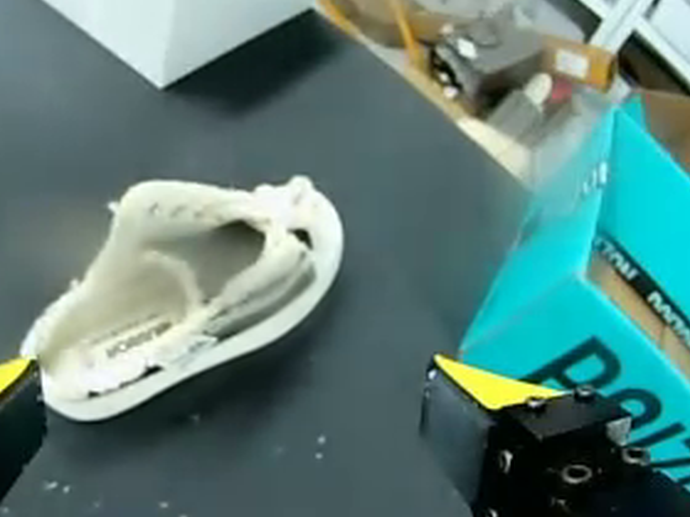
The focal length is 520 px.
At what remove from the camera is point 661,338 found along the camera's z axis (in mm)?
580

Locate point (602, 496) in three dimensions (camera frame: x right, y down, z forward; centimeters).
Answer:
(4.0, 3.6, 6.6)

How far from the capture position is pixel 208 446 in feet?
1.09

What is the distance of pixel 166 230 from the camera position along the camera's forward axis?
0.31 metres

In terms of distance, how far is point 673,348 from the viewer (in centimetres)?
58.0

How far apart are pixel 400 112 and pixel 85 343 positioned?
0.45 metres

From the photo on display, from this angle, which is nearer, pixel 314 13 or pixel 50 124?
pixel 50 124

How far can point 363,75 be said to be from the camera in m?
0.62

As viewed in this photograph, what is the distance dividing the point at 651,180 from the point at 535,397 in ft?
1.79

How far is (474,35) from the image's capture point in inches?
68.00

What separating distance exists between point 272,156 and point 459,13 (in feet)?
6.67

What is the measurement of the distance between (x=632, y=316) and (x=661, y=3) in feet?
5.72

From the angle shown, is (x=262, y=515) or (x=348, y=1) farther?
(x=348, y=1)

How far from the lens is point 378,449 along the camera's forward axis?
381mm

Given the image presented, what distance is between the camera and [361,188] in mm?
514

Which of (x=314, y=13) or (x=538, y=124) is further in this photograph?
(x=538, y=124)

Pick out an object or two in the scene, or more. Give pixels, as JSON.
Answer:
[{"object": "shoe", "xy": [190, 294]}]

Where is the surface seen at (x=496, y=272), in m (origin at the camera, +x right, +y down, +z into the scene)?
(0.158, 0.017, 0.526)
